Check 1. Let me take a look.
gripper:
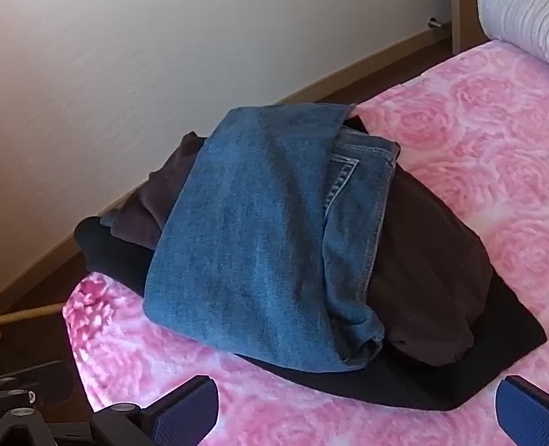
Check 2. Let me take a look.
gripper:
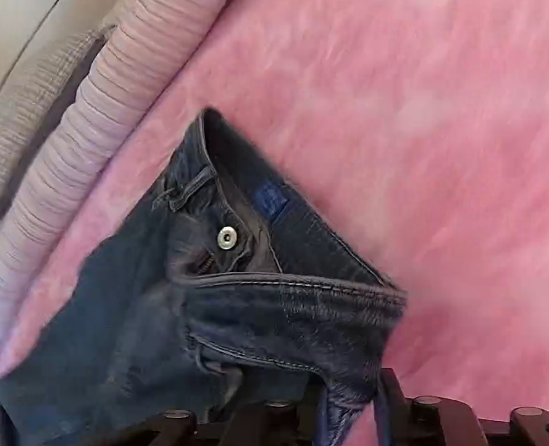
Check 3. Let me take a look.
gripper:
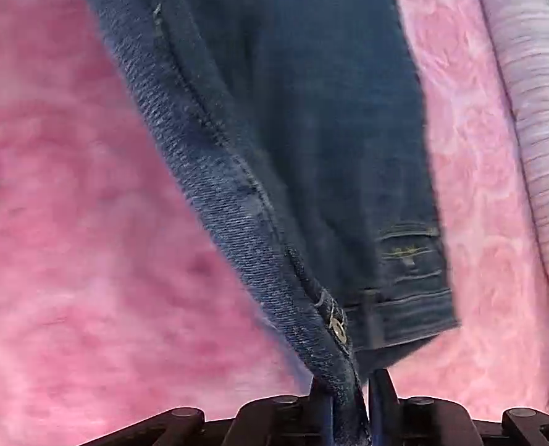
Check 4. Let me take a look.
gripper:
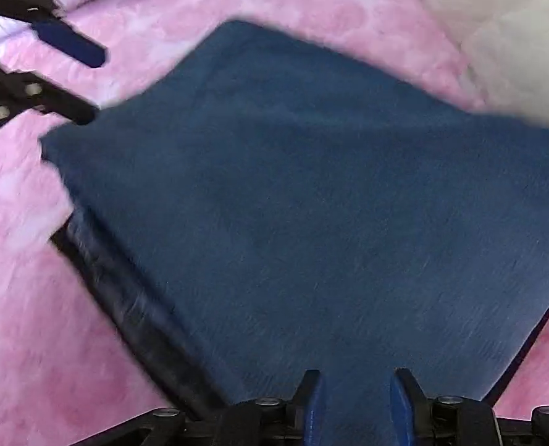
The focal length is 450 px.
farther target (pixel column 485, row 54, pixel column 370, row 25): pixel column 370, row 25
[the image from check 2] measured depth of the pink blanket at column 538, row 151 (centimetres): 20.8
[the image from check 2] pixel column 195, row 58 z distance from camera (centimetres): 58.7
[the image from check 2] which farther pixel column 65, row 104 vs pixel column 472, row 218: pixel column 65, row 104
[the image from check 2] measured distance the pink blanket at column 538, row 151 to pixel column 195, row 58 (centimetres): 48.6
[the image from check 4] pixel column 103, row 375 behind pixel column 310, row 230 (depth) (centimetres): 6.6
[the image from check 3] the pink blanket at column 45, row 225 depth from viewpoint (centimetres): 23.4
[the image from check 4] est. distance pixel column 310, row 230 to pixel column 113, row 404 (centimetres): 20.4
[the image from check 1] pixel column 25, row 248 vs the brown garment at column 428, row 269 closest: brown garment at column 428, row 269
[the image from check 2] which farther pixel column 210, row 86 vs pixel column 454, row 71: pixel column 210, row 86
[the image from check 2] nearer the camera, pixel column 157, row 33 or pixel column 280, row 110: pixel column 280, row 110
